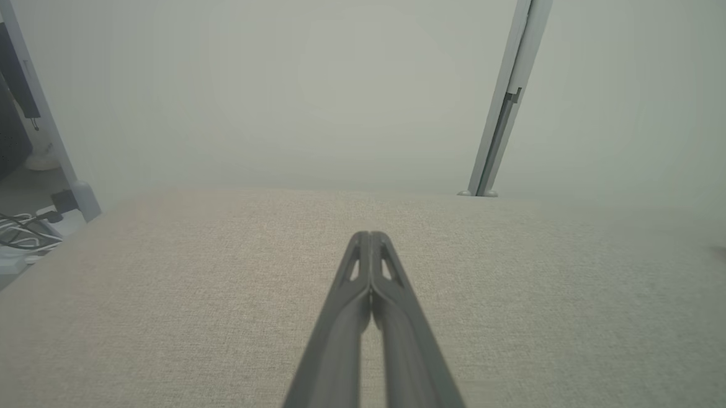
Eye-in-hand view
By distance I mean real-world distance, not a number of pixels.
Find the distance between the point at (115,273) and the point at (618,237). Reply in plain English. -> The segment joining the point at (115,273) and the point at (618,237) has a length of 617 millimeters.
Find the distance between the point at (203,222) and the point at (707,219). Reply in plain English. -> The segment joining the point at (203,222) and the point at (707,219) has a length of 866 millimeters.
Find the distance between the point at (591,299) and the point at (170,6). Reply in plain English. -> The segment joining the point at (591,299) and the point at (170,6) has a length of 803 millimeters.
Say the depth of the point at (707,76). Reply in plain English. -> From the viewpoint of this photo, the point at (707,76) is 677 millimeters away.
